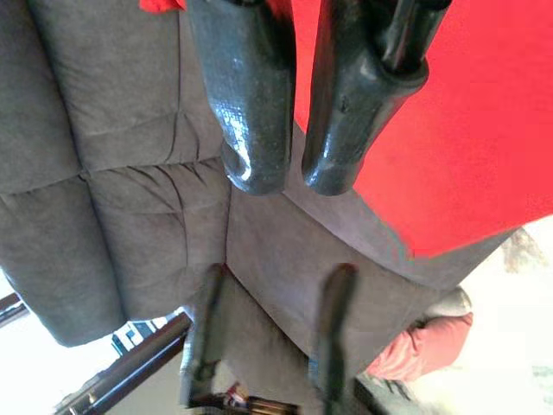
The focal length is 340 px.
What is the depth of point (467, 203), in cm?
36.2
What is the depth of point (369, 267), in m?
0.667
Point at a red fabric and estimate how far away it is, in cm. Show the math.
Location: (423, 350)
Edges: (368, 372), (469, 330)
Span in the image = sqrt((469 - 368)^2 + (372 - 330)^2) = 109 px
Actual span ≈ 34.7 cm
Depth = focal length * actual span / span in the image = 340 * 34.7 / 109 = 108.2 cm
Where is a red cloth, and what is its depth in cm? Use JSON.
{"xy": [455, 173], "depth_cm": 34.4}
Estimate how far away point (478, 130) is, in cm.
30.5
